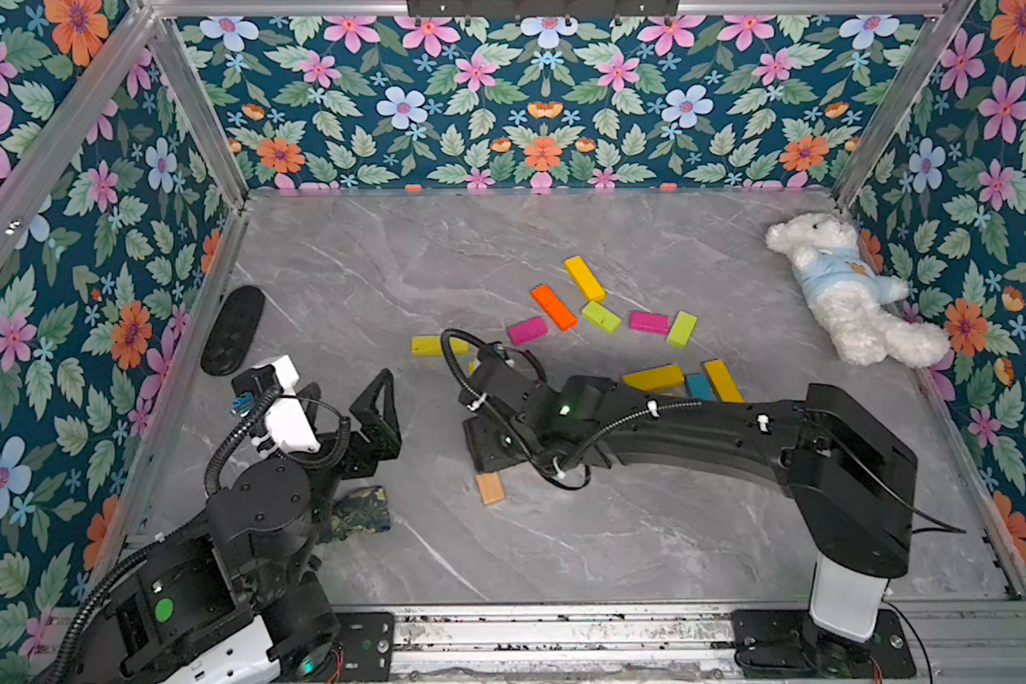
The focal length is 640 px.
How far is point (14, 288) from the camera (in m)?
0.730
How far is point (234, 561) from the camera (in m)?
0.478
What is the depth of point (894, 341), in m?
0.936
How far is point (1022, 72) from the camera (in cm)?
84.9
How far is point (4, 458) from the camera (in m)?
0.719
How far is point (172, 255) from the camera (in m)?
1.069
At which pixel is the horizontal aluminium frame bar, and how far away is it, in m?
(159, 2), 0.947 m
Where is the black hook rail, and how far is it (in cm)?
(625, 6), 93.3 cm
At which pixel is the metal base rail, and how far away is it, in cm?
(1013, 645), 76.3 cm
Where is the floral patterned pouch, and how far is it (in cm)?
(372, 510), 83.4 cm
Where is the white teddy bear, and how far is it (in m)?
(831, 266), 0.992 m
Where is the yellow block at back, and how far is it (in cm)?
(582, 275), 109.3 cm
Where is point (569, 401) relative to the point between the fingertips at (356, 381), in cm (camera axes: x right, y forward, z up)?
22.1, -5.6, -0.9
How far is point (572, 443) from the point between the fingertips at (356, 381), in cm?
24.0
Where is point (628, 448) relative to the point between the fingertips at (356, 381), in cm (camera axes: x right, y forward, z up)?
26.7, -11.8, -3.6
